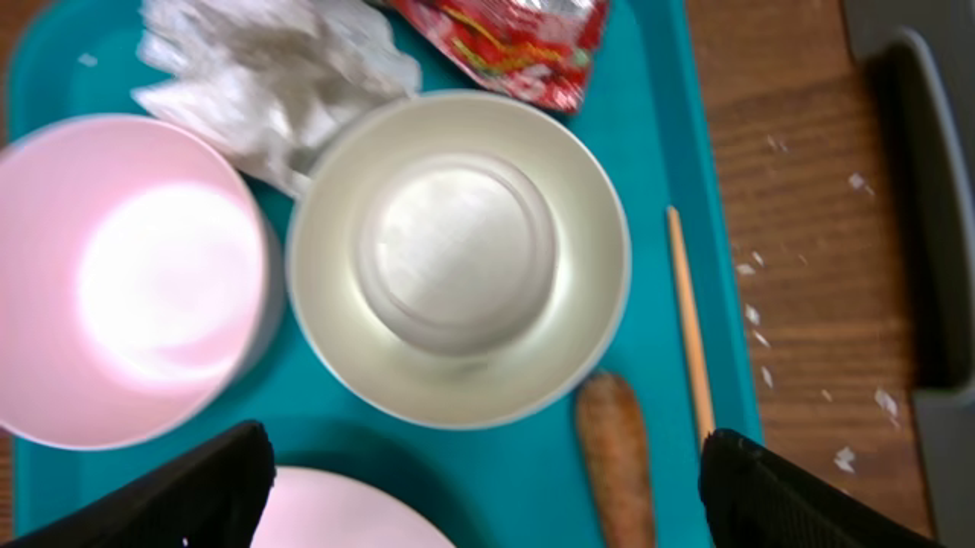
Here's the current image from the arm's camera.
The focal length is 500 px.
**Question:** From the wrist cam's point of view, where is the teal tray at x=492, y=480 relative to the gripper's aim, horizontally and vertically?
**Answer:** 0.3 centimetres to the right / 9.9 centimetres down.

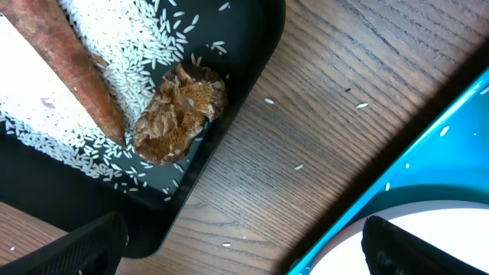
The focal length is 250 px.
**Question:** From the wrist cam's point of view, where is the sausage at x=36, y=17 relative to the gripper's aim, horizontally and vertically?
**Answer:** 10.7 centimetres to the left / 7.2 centimetres up.

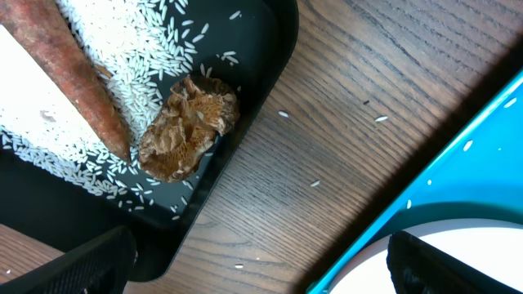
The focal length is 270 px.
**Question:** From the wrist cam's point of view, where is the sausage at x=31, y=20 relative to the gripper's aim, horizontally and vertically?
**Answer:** 11.0 centimetres to the left / 7.2 centimetres up.

